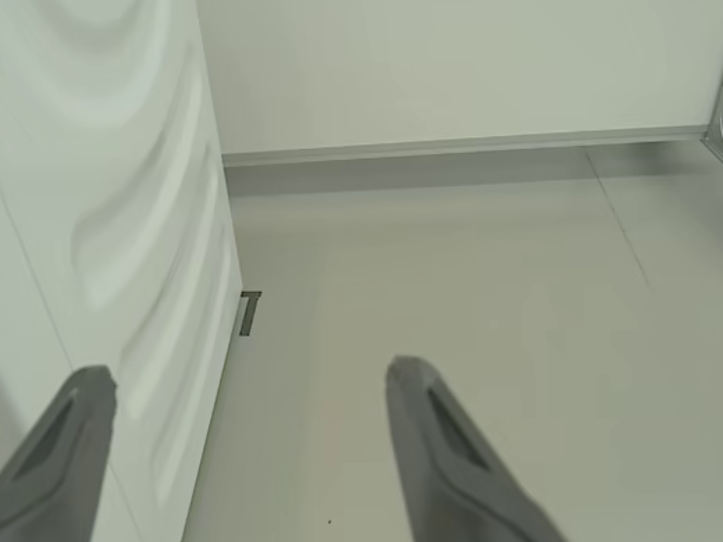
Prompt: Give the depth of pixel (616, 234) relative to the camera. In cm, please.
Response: 82.5 centimeters.

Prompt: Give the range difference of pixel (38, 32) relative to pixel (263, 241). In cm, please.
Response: -54.4 centimeters.

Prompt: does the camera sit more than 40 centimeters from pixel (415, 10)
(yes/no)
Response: Yes.

